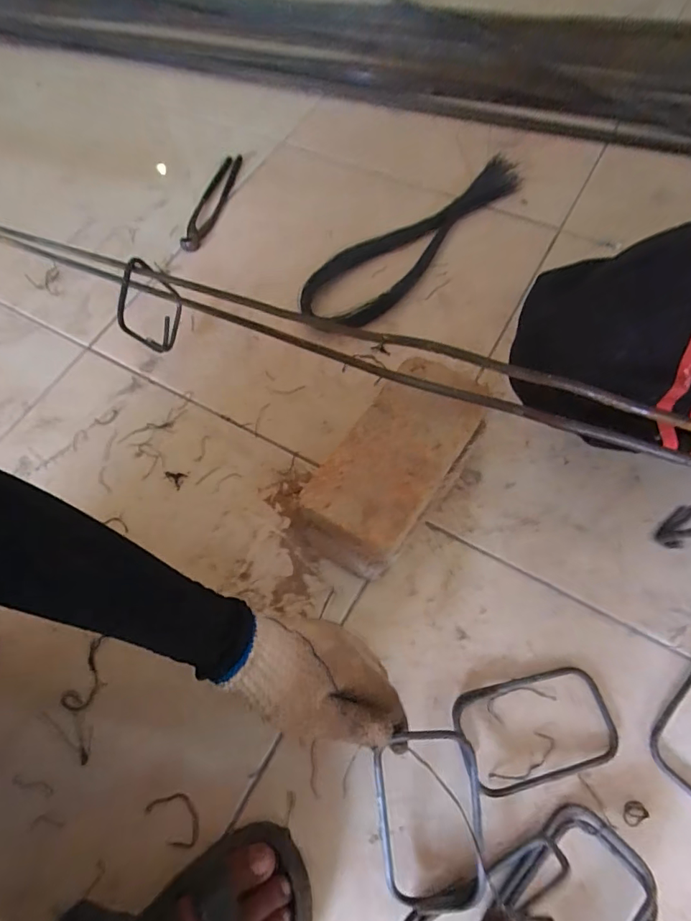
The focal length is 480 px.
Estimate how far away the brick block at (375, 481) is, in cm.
50.7
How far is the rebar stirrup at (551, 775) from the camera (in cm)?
44.1
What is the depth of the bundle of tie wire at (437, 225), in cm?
71.1
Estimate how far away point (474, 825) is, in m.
0.373
